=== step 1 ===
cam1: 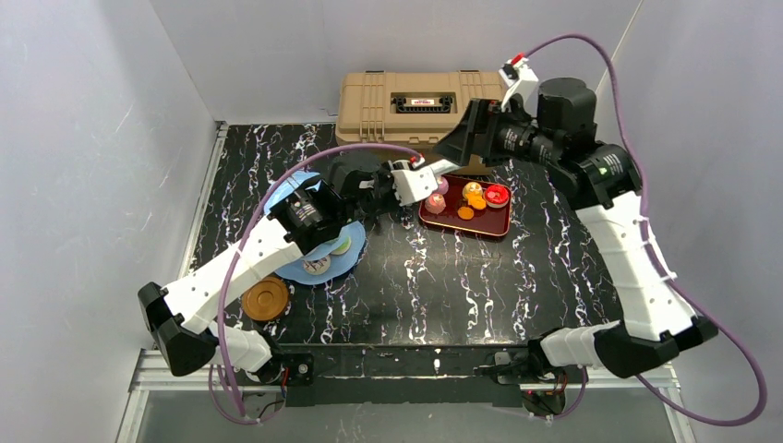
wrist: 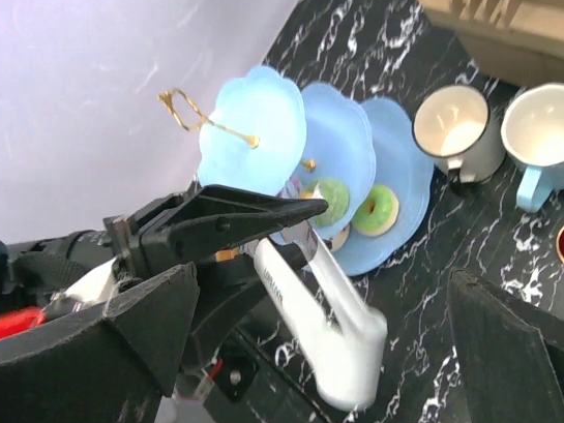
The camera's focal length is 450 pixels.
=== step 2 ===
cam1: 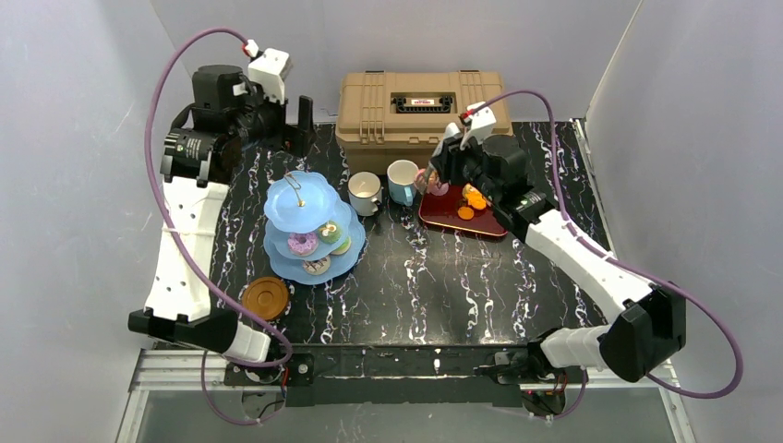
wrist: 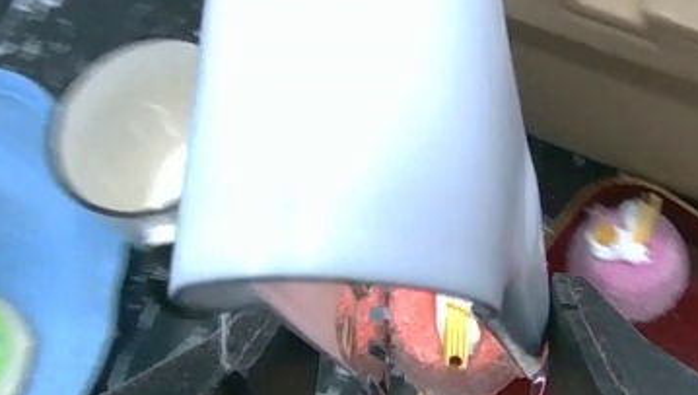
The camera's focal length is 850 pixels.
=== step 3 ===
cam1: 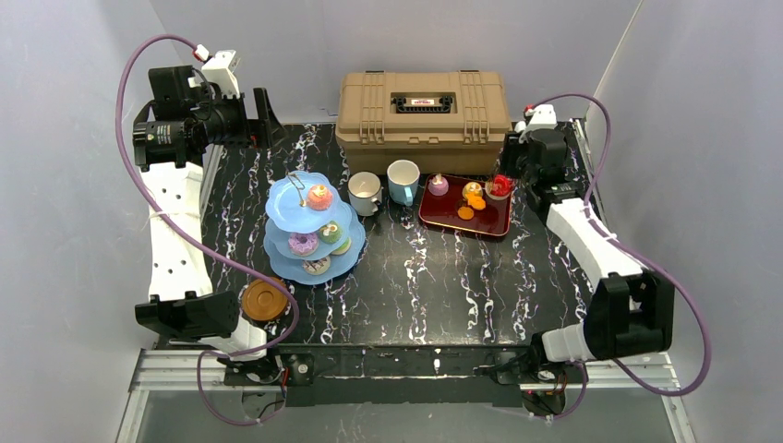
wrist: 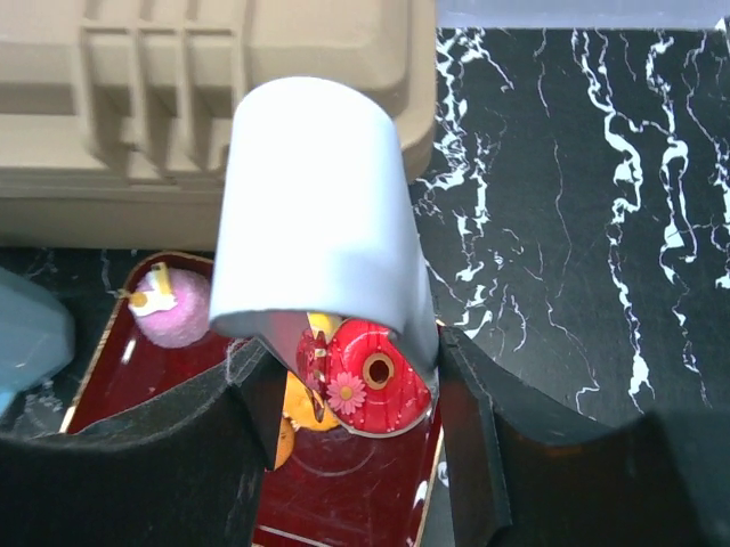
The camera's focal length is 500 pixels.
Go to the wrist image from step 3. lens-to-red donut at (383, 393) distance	10.0 inches.
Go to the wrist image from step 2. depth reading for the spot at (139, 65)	15.5 inches.
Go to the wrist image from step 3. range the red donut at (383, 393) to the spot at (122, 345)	8.2 inches.
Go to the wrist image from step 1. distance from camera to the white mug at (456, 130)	18.4 inches.
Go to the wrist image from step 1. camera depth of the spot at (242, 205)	11.0 inches.
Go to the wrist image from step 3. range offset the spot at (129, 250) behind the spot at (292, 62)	8.5 inches.
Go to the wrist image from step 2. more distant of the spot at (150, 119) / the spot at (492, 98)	The spot at (150, 119).
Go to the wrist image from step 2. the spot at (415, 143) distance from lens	3.8 inches.
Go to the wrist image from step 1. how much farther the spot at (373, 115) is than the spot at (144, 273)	16.6 inches.
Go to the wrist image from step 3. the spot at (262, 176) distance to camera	3.6 inches.
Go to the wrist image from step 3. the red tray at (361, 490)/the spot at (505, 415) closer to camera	The spot at (505, 415).
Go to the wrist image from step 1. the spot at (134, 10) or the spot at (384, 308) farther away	The spot at (134, 10).
